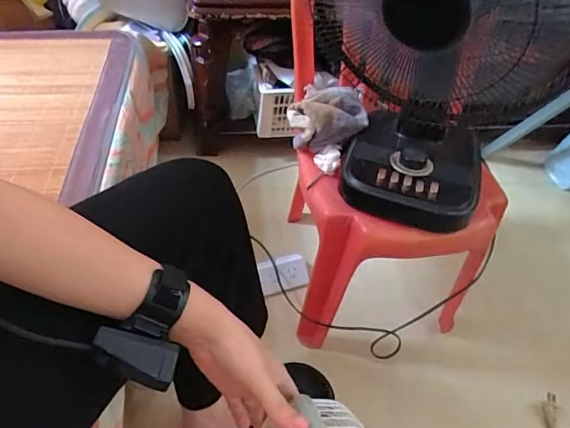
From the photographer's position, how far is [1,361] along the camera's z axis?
0.352 m

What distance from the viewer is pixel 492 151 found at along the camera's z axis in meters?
1.232

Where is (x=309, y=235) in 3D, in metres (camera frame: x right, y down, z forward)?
(0.052, 0.046, 1.037)

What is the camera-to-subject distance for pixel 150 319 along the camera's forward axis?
0.369 m

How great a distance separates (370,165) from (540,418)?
0.535 meters

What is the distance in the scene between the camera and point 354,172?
67.1 centimetres

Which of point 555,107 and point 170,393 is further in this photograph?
point 555,107

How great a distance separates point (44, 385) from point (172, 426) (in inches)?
16.50

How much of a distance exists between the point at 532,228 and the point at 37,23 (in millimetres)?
1254

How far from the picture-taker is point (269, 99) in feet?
3.344

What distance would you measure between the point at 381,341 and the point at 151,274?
0.570m

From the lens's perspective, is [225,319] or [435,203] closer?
[225,319]

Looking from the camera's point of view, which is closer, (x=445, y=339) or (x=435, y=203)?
(x=435, y=203)

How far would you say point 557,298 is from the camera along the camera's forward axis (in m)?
1.001

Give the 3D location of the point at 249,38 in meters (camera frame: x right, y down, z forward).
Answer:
(-0.096, -0.460, 1.075)

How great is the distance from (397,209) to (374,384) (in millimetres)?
376

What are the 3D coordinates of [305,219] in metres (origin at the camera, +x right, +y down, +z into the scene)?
(0.043, 0.008, 1.036)

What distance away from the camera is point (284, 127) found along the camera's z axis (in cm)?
109.1

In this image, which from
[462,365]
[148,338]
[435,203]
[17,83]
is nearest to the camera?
[148,338]

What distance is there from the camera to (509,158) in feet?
4.185

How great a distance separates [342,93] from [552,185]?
0.765 meters

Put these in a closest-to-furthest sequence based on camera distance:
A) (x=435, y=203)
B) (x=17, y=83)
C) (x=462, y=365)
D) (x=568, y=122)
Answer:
(x=435, y=203) < (x=17, y=83) < (x=462, y=365) < (x=568, y=122)

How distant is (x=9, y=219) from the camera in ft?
1.064
